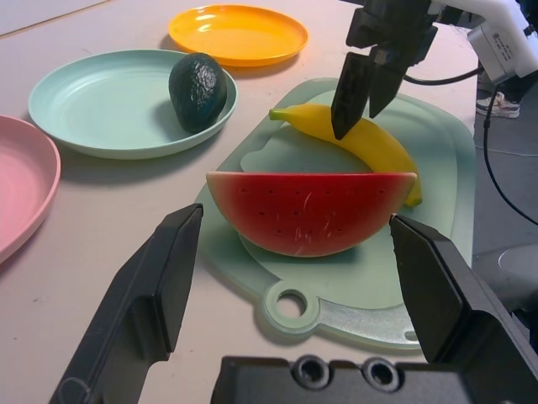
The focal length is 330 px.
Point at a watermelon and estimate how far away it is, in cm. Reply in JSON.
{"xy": [296, 215], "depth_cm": 21.3}
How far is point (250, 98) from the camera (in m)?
0.398
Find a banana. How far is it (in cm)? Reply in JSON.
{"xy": [366, 140], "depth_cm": 31.4}
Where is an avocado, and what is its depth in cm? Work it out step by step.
Pixel: (197, 83)
Edge pixels: (171, 101), (225, 81)
Apparent size = √((225 − 171)² + (101 − 81)²) = 58 px
Physical size ≈ 5.8 cm
Depth = focal length × physical size ÷ apparent size = 330 × 5.8 ÷ 58 = 33.0 cm
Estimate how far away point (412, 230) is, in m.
0.109
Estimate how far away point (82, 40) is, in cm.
47.3
